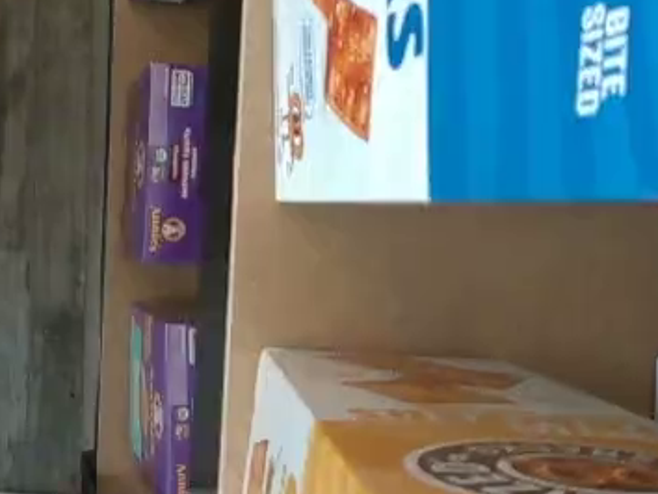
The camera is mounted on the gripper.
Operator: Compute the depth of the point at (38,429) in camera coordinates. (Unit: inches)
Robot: 40.3in
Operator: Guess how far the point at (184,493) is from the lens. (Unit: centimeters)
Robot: 78.4cm
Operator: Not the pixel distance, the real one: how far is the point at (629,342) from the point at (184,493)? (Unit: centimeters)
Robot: 49.3cm
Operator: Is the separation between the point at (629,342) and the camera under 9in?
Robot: No
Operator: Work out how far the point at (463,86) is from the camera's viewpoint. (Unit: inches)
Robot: 7.1in
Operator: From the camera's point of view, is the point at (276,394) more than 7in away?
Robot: Yes
